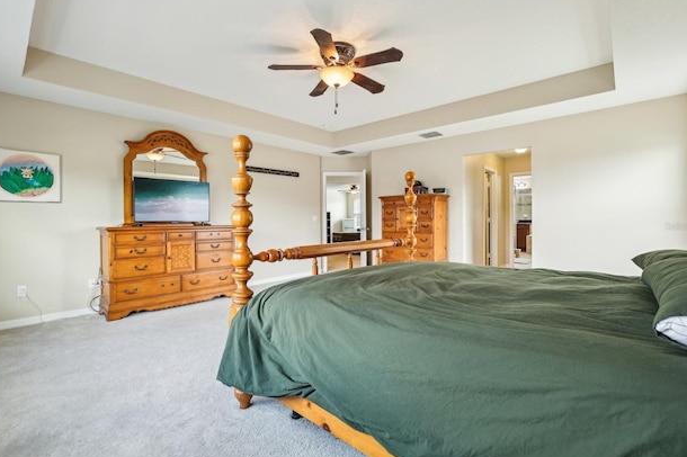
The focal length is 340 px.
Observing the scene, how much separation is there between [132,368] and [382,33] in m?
3.30

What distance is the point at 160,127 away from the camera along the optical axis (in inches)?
179

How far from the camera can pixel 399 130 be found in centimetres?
513

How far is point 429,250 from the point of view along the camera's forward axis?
515 centimetres

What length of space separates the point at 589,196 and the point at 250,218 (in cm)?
424

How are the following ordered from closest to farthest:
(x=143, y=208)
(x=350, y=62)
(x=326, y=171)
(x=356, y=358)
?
1. (x=356, y=358)
2. (x=350, y=62)
3. (x=143, y=208)
4. (x=326, y=171)

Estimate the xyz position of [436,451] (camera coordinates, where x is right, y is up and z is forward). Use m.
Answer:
(0.29, -0.69, 1.04)

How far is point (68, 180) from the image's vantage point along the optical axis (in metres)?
3.82

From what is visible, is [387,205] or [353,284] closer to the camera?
[353,284]

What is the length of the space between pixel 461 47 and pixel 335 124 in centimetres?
275

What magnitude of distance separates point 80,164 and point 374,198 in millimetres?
4359

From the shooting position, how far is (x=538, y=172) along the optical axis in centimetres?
453

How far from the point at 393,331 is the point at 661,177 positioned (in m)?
4.28

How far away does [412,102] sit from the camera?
14.9 ft

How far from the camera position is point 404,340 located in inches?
46.2

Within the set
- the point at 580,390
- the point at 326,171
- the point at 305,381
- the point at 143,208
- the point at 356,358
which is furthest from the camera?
the point at 326,171

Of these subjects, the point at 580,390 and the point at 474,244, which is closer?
the point at 580,390

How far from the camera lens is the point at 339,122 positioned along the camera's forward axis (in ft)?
17.7

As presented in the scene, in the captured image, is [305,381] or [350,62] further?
[350,62]

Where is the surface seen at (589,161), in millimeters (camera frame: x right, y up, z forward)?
(3047, 831, 4148)

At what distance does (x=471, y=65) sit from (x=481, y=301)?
2895 mm

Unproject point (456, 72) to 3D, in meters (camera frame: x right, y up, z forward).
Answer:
(1.21, 1.67, 3.59)

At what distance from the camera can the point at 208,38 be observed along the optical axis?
115 inches
